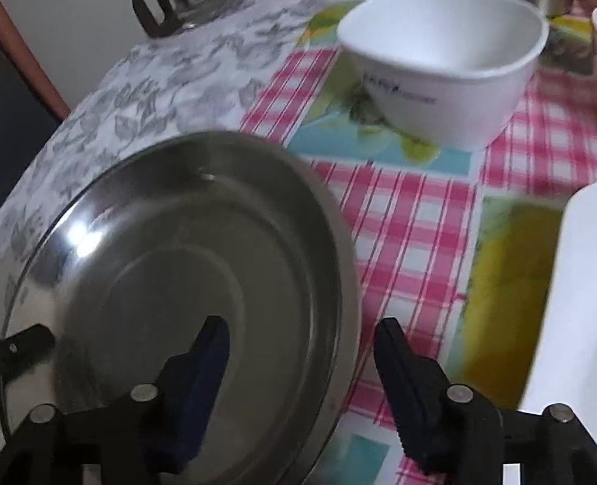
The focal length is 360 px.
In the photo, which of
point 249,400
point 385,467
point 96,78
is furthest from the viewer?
point 96,78

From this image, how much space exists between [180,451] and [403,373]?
0.187ft

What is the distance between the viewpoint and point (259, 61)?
299 millimetres

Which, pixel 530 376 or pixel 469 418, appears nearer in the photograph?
pixel 469 418

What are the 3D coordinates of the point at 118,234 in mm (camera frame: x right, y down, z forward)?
(-121, -5, 222)

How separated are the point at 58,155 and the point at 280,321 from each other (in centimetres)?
36.4

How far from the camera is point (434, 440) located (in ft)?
0.213

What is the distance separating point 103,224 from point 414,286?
0.202 m

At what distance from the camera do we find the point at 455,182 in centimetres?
17.2

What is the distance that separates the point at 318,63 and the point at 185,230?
17.0 cm

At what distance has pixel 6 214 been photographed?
33.4 cm

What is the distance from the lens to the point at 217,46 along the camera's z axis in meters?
0.350

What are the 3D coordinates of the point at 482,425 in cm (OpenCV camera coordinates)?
(3.9, 4.0, 6.3)

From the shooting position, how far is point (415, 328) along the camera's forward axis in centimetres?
14.2

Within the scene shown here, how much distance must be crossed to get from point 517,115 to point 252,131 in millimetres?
178

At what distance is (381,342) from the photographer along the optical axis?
0.104 meters

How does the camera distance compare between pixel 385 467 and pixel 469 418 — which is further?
pixel 385 467

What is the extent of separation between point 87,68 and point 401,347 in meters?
1.232

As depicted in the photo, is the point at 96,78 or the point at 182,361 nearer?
the point at 182,361

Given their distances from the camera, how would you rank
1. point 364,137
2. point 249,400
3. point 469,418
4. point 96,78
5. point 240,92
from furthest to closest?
point 96,78
point 240,92
point 364,137
point 249,400
point 469,418

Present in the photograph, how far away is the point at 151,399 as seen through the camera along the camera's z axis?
0.071 meters

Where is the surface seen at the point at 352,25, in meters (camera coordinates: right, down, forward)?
(0.030, -0.121, 0.173)

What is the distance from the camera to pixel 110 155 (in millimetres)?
296
